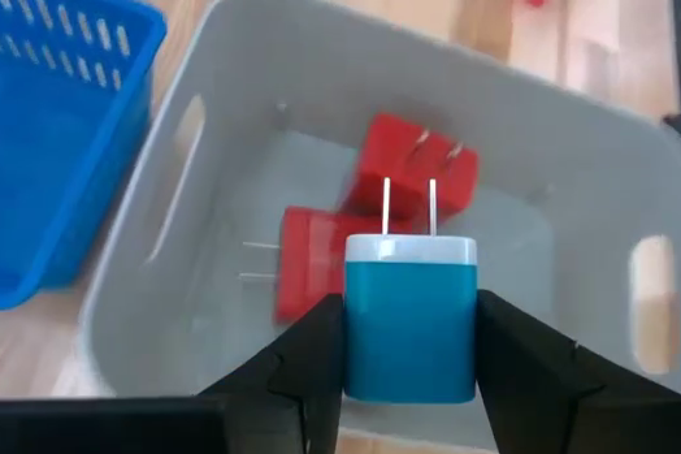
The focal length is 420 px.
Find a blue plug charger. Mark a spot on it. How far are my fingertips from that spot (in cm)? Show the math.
Where the fingertips would meet: at (412, 312), depth ≈ 11.0 cm
Blue plug charger: at (410, 272), depth ≈ 9.4 cm
Ahead = object depth − fingertip depth = 9.4 − 11.0 = -1.6 cm
Right of the fingertips ≈ -0.2 cm
Down from the fingertips ≈ -1.2 cm
Straight-line distance = √(ahead² + right² + down²) = √((-1.6)² + (-0.2)² + (-1.2)²) = 2.0 cm
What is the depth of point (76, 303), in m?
0.17
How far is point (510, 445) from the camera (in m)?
0.08
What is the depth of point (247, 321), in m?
0.18
